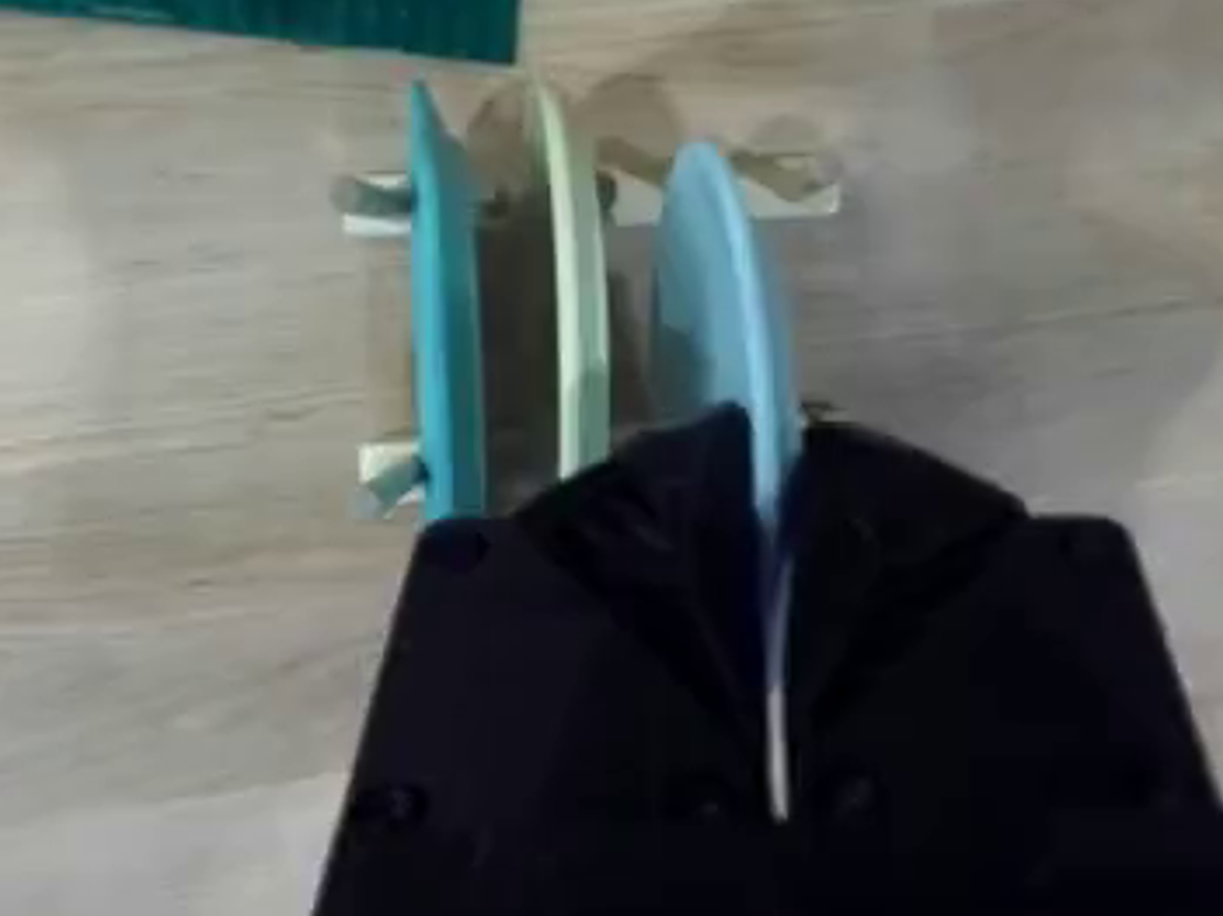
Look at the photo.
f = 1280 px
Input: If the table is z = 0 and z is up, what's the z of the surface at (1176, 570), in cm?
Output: 0.0cm
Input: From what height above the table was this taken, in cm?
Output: 34.3cm
